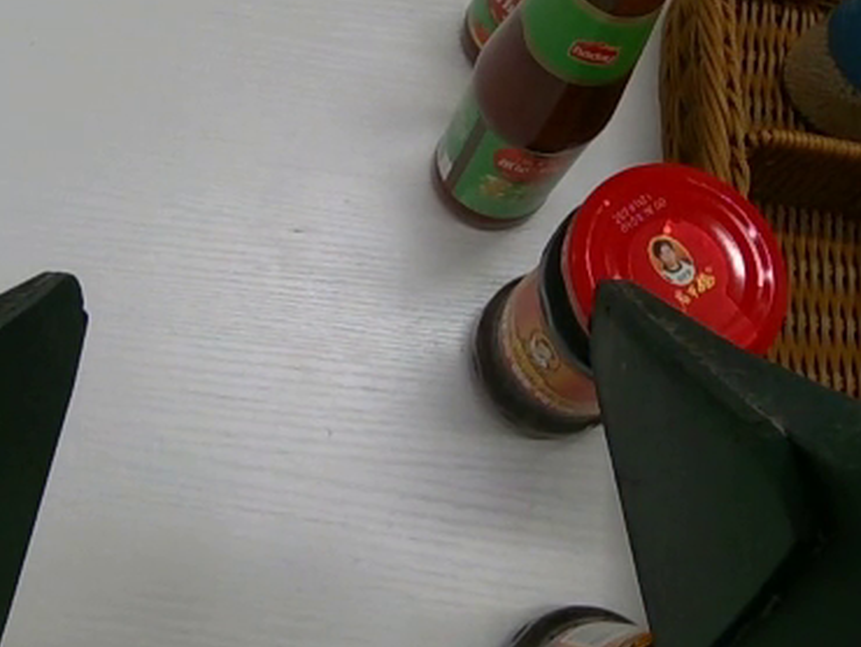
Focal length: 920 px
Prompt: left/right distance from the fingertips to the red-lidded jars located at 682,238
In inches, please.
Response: Right by 3.8in

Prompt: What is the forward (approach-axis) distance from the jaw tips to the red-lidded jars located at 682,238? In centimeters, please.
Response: 7.6cm

